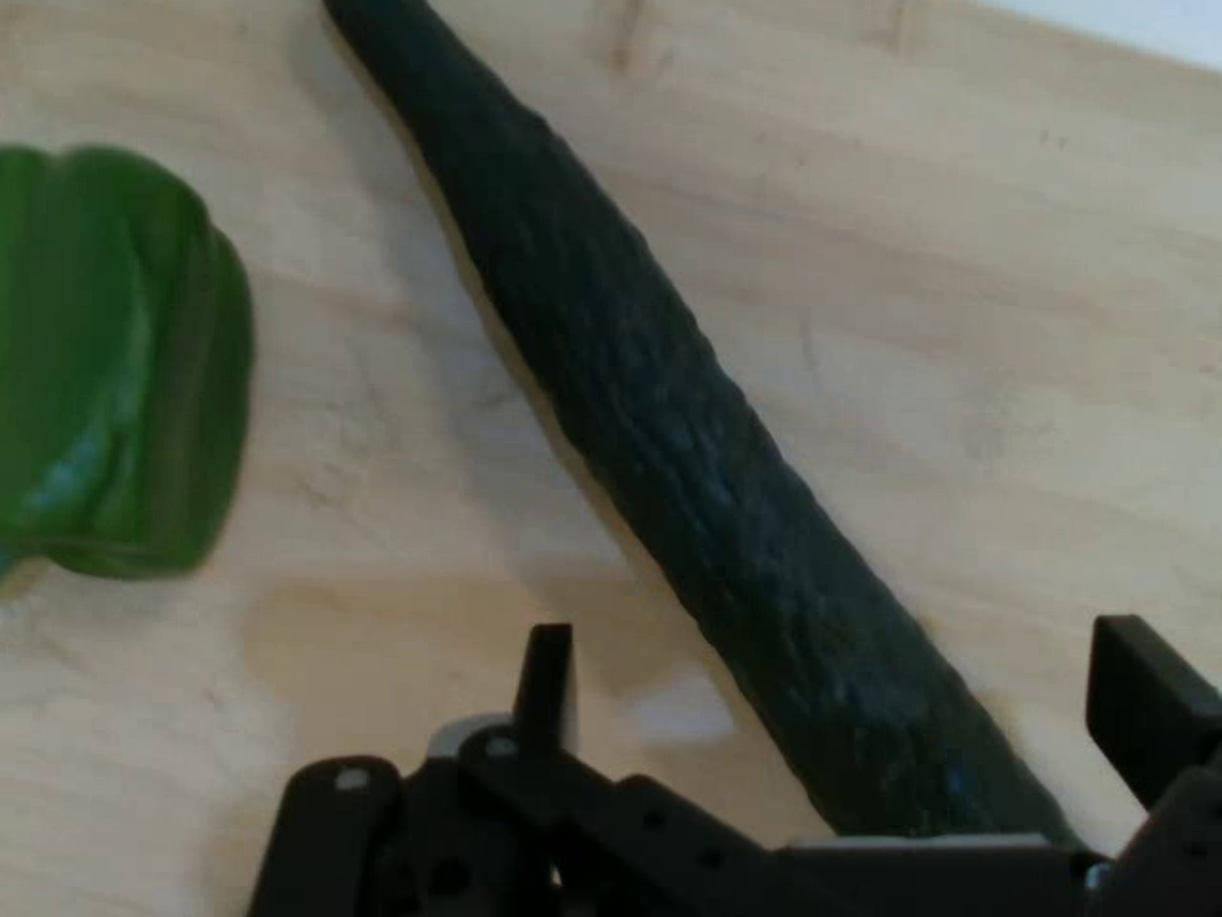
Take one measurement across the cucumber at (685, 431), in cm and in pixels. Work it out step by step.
Physical span ≈ 3.3 cm
Edges: (608, 488), (740, 392)
Span in the image = √((740 - 608)² + (488 - 392)²) = 163 px
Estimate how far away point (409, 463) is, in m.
0.251
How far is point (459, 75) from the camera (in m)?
0.246
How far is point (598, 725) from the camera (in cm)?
24.2
